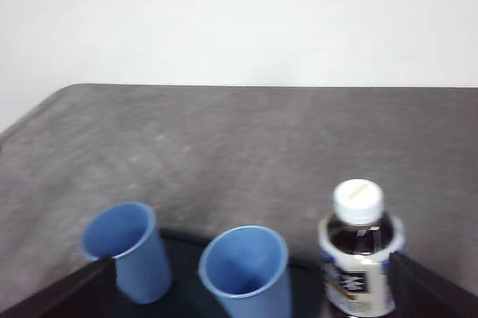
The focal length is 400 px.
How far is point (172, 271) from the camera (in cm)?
50.8
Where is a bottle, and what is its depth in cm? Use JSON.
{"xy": [359, 235], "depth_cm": 27.9}
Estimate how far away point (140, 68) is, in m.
0.92
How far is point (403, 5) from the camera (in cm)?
64.3
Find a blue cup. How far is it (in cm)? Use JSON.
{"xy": [243, 264], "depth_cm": 42.3}
